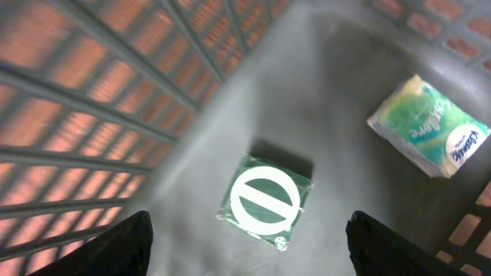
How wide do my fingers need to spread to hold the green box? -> ~6.2 cm.
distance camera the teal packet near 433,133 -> ~19.3 cm.
